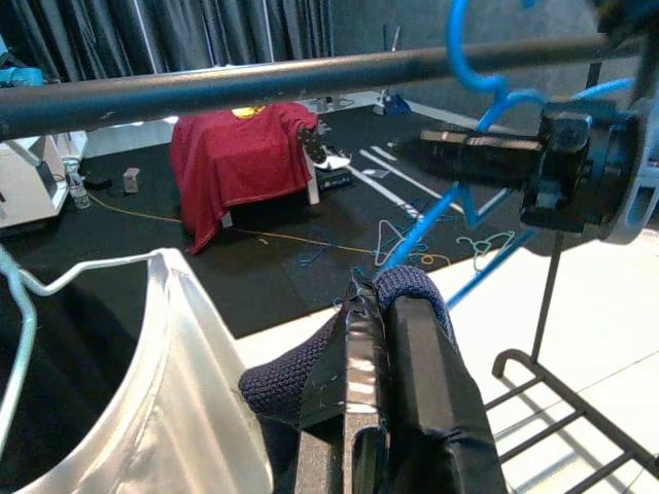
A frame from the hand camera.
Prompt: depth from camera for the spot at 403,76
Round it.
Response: 23 centimeters

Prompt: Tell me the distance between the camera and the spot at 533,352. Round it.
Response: 95 centimeters

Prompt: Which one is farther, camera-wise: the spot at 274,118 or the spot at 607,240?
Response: the spot at 274,118

